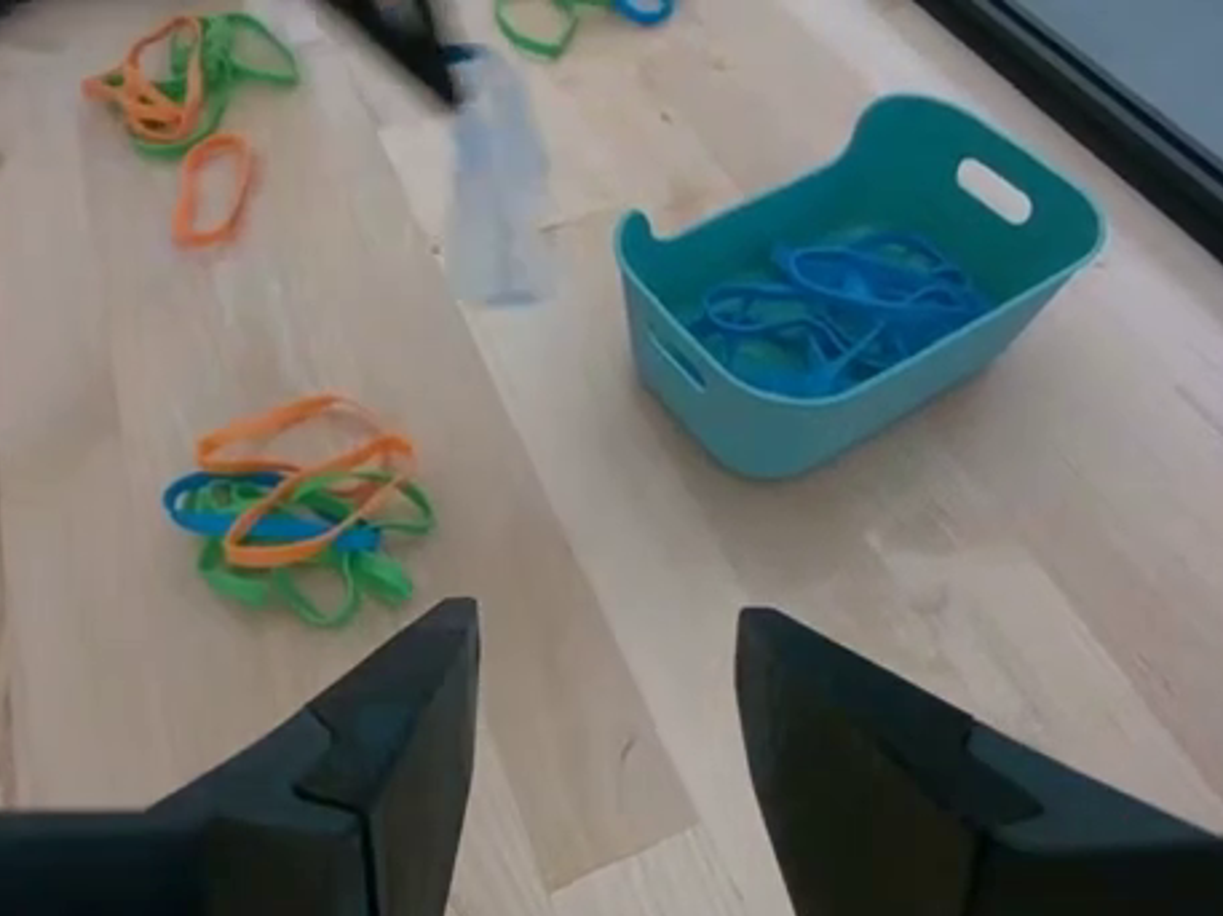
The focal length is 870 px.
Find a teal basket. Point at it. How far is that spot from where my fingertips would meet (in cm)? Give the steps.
Where the fingertips would meet: pixel (618, 635), depth ~ 10.9 cm
Teal basket: pixel (884, 188), depth ~ 35.0 cm
Forward = object depth - fingertip depth = 35.0 - 10.9 = 24.1 cm
Right of the fingertips ~ 13.1 cm
Down from the fingertips ~ -13.9 cm
Total distance = sqrt(forward**2 + right**2 + down**2) = sqrt(24.1**2 + 13.1**2 + (-13.9)**2) = 30.8 cm
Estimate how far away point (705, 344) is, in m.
0.337
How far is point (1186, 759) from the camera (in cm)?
25.2
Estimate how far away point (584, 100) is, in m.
0.432
